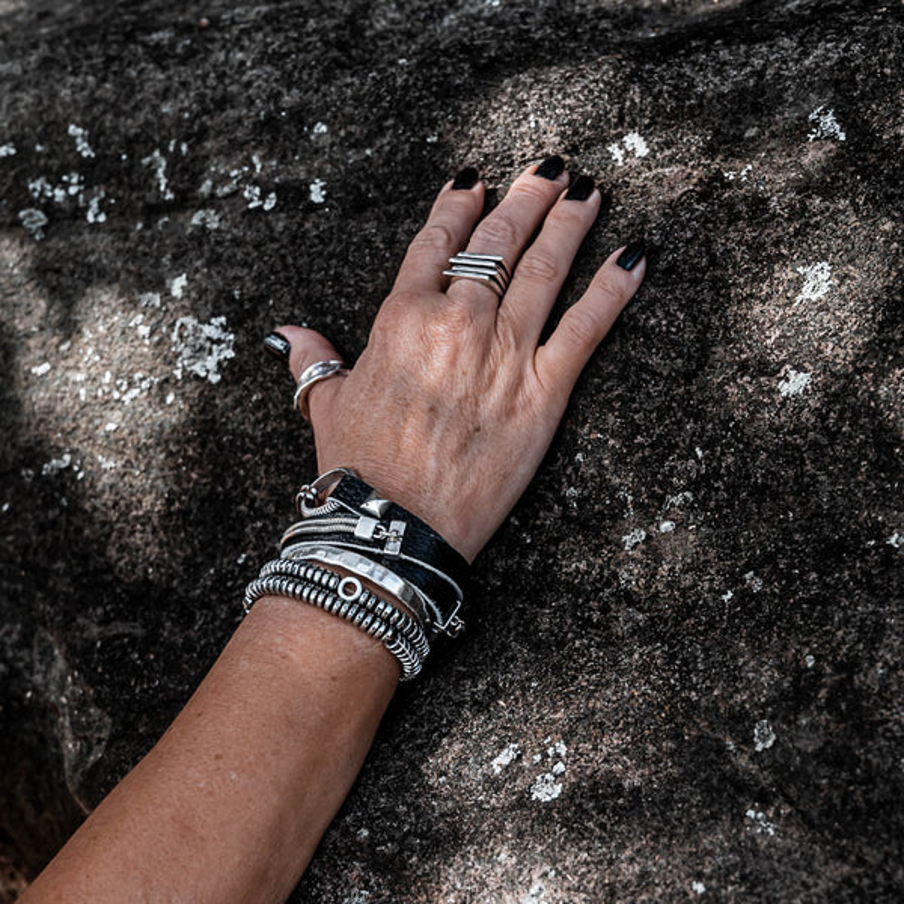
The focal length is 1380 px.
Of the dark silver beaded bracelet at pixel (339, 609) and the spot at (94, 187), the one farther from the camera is the spot at (94, 187).
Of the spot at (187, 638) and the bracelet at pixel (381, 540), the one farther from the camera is the spot at (187, 638).
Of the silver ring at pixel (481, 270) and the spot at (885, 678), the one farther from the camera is the silver ring at pixel (481, 270).
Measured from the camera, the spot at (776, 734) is 48.1 cm away.
